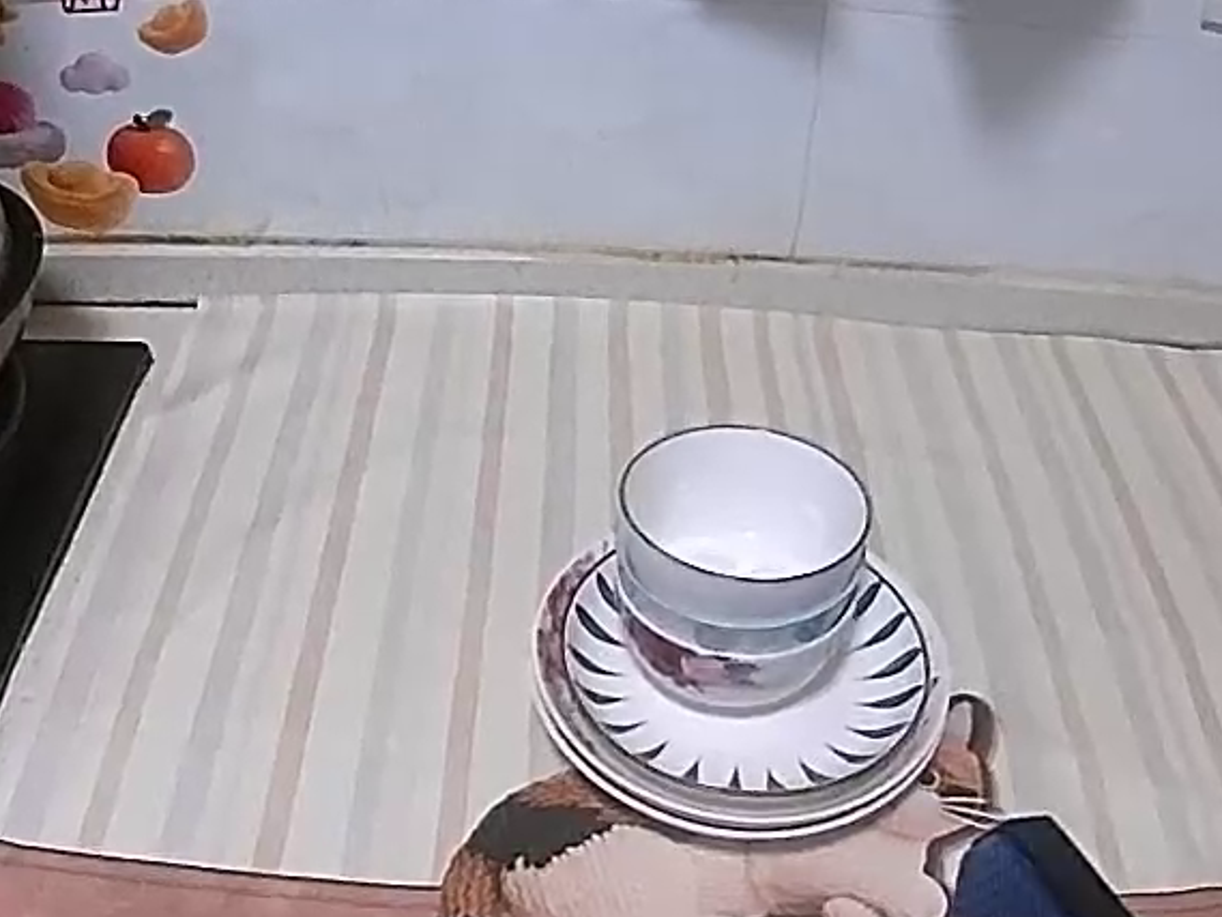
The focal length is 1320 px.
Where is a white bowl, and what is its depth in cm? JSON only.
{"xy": [735, 522], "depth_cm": 58.1}
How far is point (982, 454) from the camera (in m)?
0.773
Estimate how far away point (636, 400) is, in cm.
82.5
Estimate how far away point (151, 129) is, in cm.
86.8
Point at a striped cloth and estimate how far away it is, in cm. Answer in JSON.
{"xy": [282, 638], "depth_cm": 67.8}
